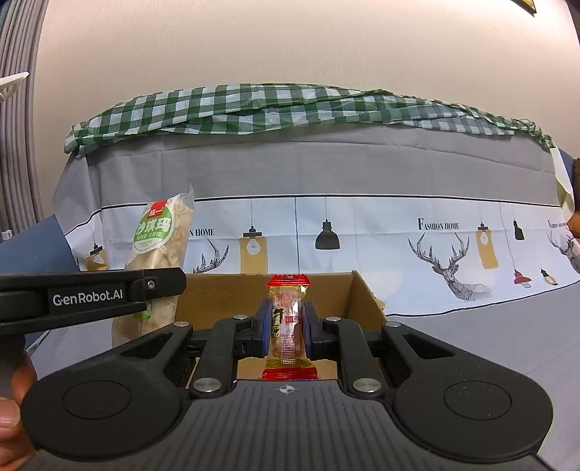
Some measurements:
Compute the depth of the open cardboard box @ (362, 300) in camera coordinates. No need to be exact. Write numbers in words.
Thirty-four centimetres
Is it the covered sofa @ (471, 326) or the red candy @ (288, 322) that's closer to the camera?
The red candy
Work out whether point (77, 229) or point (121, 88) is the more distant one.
Point (121, 88)
